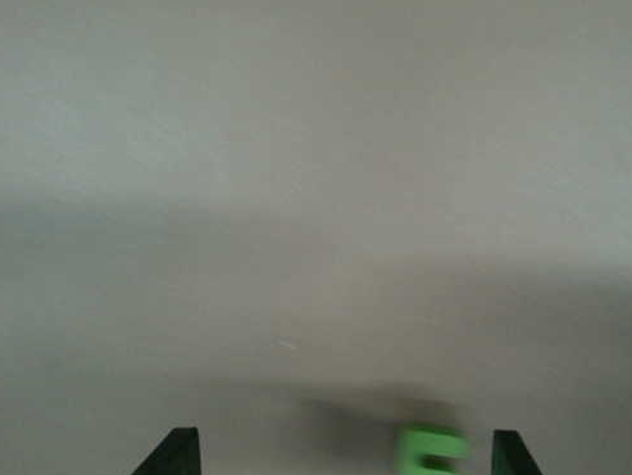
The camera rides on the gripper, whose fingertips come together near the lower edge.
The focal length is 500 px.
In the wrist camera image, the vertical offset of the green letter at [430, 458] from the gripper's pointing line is 0.016 meters down.
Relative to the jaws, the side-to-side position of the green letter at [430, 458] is 0.031 meters right.
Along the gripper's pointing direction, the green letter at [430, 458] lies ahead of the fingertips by 0.031 meters.
